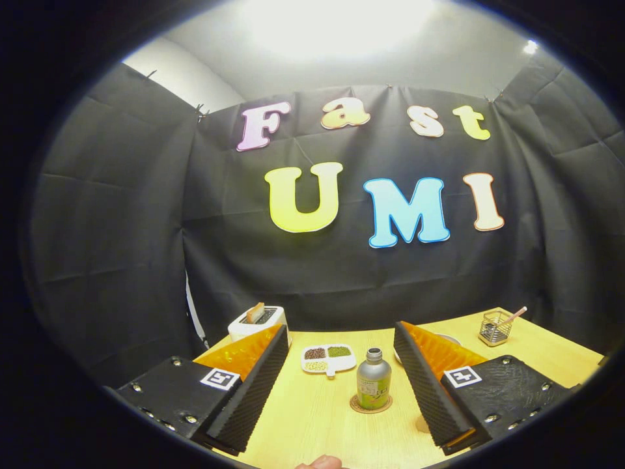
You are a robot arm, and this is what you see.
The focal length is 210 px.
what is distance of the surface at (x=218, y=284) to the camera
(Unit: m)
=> The surface at (x=218, y=284) sits about 0.844 m away.
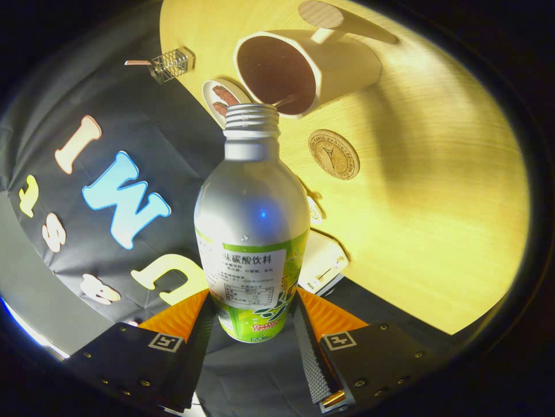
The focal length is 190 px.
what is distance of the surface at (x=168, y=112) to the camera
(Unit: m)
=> The surface at (x=168, y=112) sits about 0.534 m away.
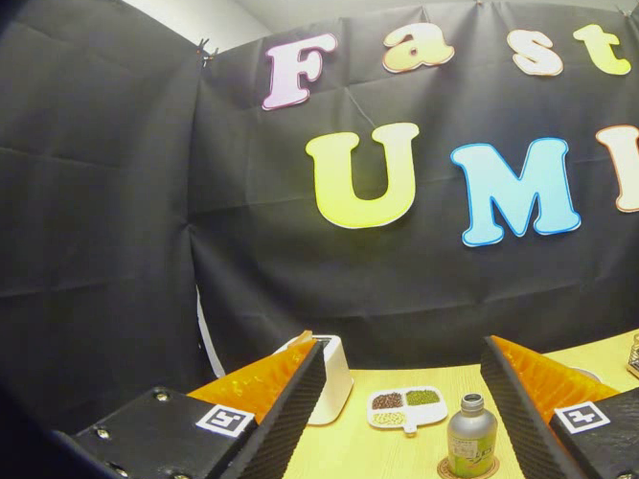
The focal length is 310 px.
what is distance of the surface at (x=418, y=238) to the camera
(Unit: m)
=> The surface at (x=418, y=238) sits about 0.756 m away.
